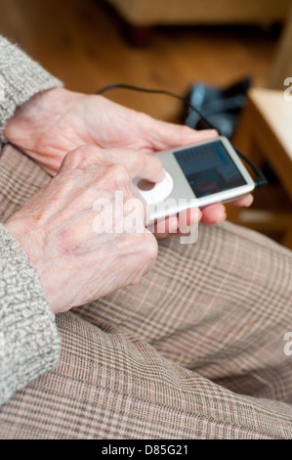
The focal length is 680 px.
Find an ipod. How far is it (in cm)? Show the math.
Position in the image: (195, 178)
Edge pixels: (142, 196), (242, 163)
Size in pixels = sqrt((242 - 142)^2 + (196 - 163)^2) = 105 px
True size: about 7.9 cm
Distance from the camera = focal length * true size / size in pixels = 680 * 7.9 / 105 = 51.2 cm
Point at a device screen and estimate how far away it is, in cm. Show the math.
Position in the image: (209, 168)
Edge pixels: (174, 152), (245, 184)
Size in pixels = sqrt((245 - 174)^2 + (184 - 152)^2) = 78 px
True size: about 5.9 cm
Distance from the camera = focal length * true size / size in pixels = 680 * 5.9 / 78 = 51.4 cm
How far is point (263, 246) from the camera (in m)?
0.514
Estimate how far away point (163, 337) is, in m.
0.487
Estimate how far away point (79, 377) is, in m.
0.407
